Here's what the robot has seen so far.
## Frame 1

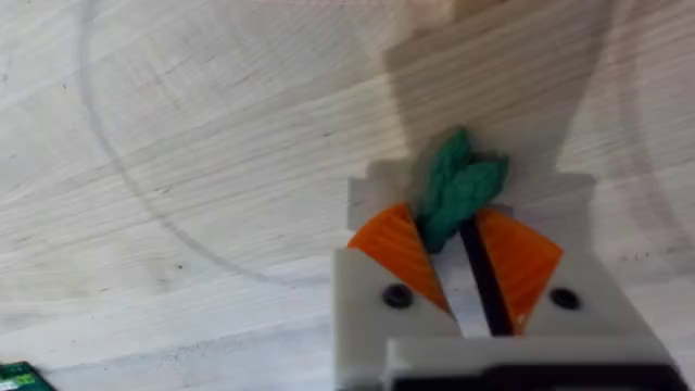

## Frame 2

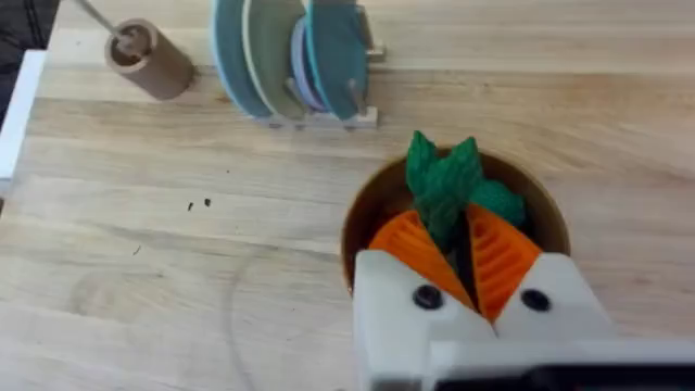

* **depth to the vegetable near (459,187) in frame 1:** 19.1 cm
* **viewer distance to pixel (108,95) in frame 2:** 44.7 cm
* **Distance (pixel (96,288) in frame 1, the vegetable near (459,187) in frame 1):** 25.1 cm
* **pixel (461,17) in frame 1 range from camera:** 15.9 cm
